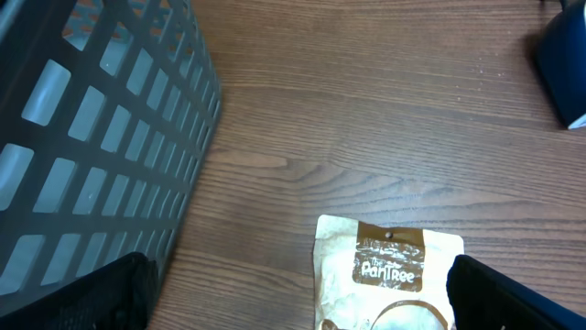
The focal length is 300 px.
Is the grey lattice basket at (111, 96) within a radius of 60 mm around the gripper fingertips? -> no
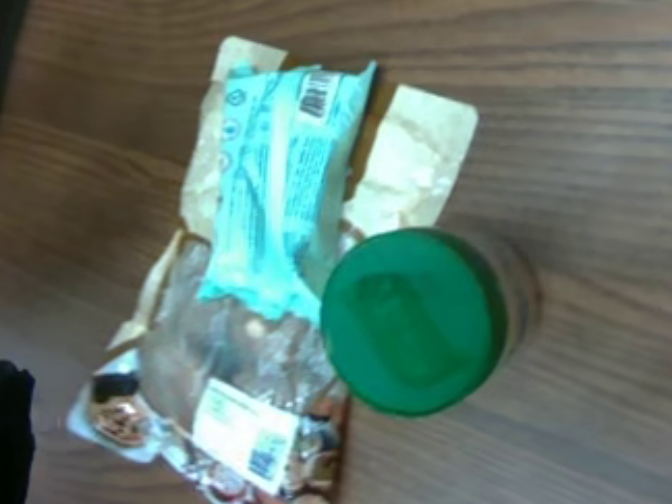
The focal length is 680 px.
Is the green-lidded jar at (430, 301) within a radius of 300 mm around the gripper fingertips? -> yes
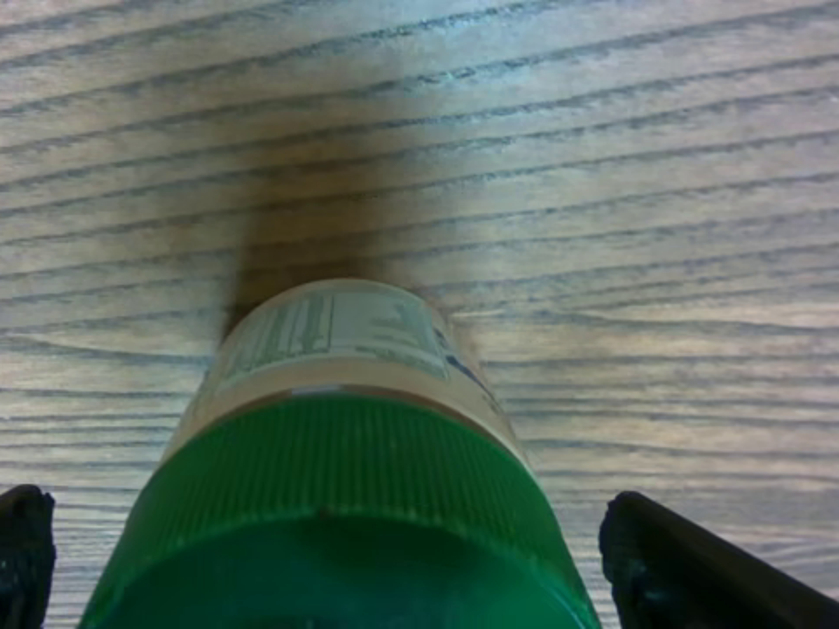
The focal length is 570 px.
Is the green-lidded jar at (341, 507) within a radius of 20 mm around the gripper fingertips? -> no
